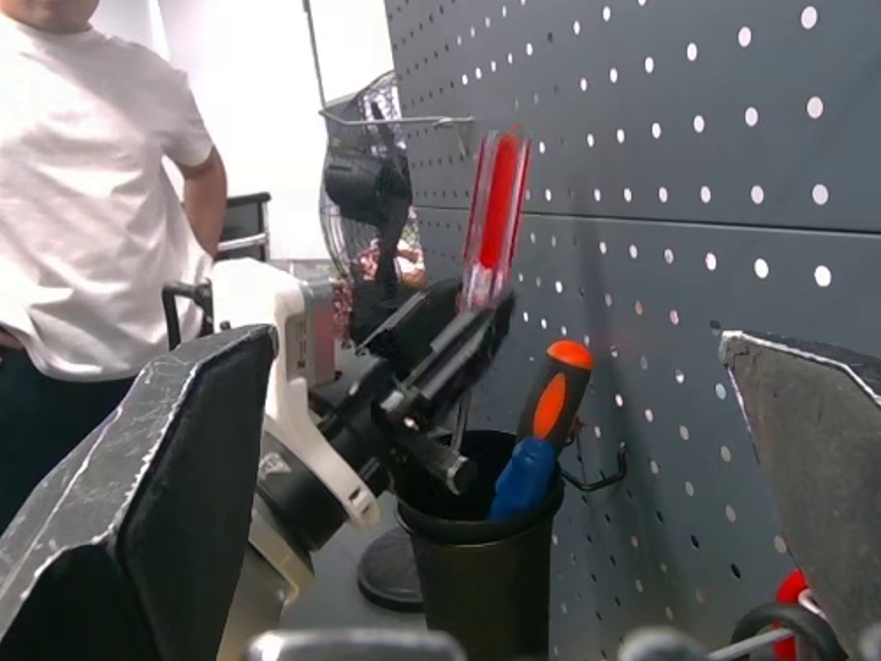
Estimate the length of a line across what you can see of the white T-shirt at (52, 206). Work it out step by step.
Real size ≈ 47.7 cm
Endpoints: (52, 36), (52, 375)
Size in pixels = 375 - 36 = 339 px
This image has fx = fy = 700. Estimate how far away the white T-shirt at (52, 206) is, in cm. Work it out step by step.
Distance from the camera = focal length * real size / size in pixels = 700 * 47.7 / 339 = 98.5 cm
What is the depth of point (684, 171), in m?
0.263
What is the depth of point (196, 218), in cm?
121.7
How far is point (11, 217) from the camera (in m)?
0.946
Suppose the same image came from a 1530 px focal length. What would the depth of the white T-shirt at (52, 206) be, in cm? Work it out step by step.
Distance from the camera = focal length * real size / size in pixels = 1530 * 47.7 / 339 = 215.3 cm
